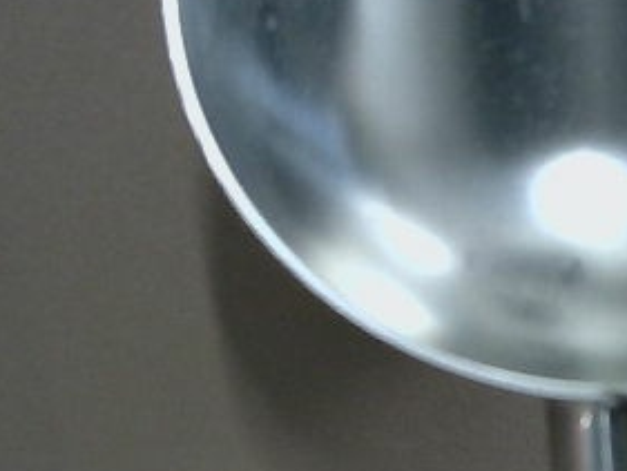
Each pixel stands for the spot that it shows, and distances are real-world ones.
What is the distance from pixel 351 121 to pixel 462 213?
1.9cm

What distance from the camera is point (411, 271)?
0.127 metres

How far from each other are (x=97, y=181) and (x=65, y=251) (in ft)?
0.038

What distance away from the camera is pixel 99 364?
157 millimetres

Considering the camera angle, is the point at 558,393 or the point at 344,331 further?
the point at 344,331

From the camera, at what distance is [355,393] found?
156 millimetres

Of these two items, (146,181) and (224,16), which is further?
(146,181)

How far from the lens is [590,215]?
13.9 centimetres

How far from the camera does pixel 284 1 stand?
0.136 metres

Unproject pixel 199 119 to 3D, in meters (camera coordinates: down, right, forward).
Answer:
(-0.012, -0.012, 0.109)

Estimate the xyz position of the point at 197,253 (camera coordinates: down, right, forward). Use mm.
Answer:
(3, -17, 156)

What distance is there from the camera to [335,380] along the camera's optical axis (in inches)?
6.14

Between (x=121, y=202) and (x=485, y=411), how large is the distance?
6.3 centimetres

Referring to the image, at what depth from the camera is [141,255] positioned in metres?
0.156

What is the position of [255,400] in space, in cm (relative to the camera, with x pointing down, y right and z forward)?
(2.5, -0.9, 15.7)

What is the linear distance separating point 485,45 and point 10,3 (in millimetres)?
70

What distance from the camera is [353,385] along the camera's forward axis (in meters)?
0.156

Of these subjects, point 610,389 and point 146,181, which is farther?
point 146,181

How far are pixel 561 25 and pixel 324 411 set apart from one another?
0.066 metres

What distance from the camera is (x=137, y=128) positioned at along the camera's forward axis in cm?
15.5

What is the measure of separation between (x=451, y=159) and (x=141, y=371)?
0.057m
